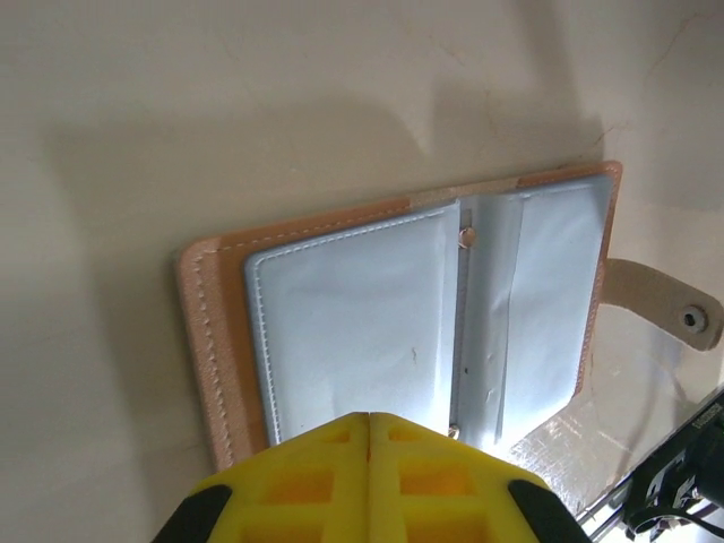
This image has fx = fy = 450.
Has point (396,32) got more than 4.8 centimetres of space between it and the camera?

yes

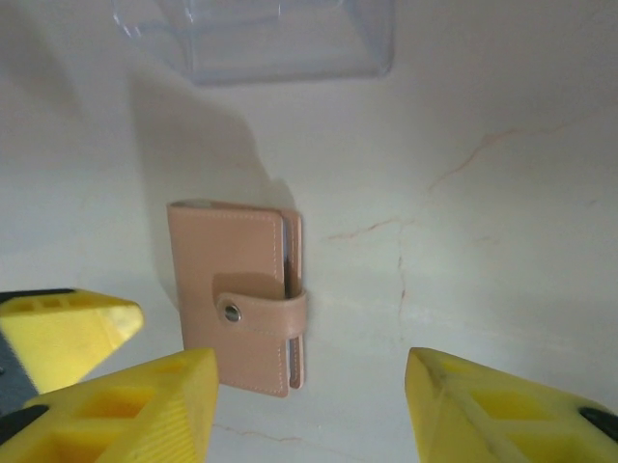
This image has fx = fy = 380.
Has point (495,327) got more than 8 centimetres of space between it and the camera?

yes

